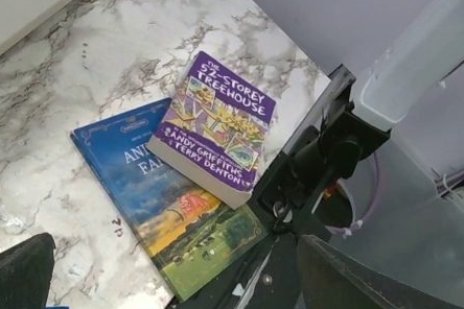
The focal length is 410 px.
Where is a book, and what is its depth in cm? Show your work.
Position in the image: (188, 232)
Endpoints: (121, 114), (224, 268)
Size in the image = √((224 − 121)² + (268 − 114)²) = 185 px
Actual size ≈ 20.7 cm
Depth = focal length × actual size ÷ size in the image = 410 × 20.7 ÷ 185 = 45.9 cm
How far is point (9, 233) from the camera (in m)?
0.36
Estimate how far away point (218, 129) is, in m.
0.50
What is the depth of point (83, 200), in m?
0.41
